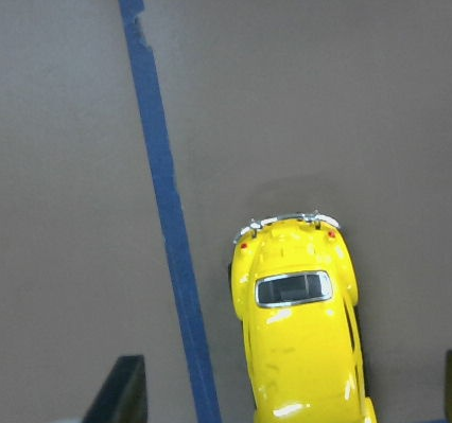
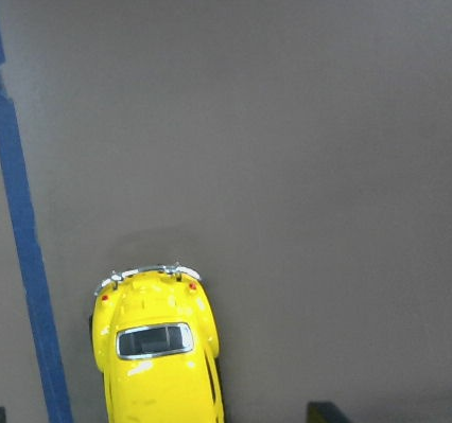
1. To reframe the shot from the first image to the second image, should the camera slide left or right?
Right
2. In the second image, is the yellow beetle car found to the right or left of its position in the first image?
Left
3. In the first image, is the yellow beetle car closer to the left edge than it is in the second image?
No
